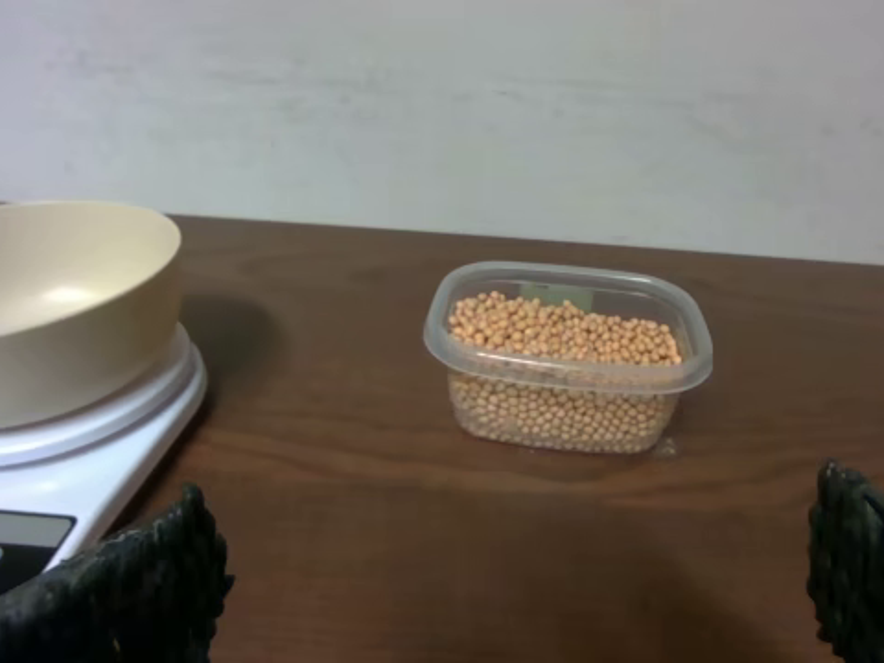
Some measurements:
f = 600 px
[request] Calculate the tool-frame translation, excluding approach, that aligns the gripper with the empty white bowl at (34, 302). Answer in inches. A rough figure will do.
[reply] 12 left; 3 down
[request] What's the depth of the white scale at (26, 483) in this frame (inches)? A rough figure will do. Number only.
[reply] 11
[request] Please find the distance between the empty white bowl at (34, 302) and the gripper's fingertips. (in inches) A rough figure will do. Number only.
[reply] 16
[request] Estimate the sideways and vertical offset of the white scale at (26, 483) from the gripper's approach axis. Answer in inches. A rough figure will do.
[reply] 9 left; 4 down
